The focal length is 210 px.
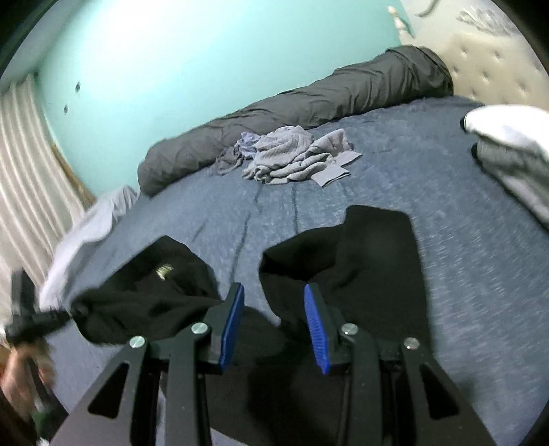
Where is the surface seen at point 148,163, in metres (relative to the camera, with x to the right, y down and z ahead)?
(-0.690, -0.394, 0.964)

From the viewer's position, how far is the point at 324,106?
753 mm

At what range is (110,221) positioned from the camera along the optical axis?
102.0cm

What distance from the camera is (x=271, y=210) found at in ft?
1.52

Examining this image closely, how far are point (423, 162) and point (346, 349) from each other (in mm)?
479

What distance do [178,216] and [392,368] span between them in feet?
2.37

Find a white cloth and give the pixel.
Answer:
[86, 233]

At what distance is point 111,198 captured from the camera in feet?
3.73

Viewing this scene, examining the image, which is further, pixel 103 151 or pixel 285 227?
pixel 103 151

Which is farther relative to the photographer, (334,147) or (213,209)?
(213,209)

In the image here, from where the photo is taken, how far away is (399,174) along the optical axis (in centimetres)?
37.7

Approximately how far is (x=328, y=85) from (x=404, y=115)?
37.7 cm

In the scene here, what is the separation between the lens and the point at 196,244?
47.7 centimetres

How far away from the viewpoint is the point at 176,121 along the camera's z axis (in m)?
1.11

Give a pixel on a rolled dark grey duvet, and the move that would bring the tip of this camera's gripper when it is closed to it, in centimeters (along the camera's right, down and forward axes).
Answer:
(309, 106), offset (14.8, -58.5, 64.6)

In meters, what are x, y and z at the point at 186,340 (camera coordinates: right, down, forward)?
(-0.034, 0.041, 0.070)

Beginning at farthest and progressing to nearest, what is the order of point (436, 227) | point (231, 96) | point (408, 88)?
point (231, 96), point (408, 88), point (436, 227)

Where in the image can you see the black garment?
(374,250)

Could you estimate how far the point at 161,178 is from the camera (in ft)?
3.25

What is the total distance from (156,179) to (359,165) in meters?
1.00
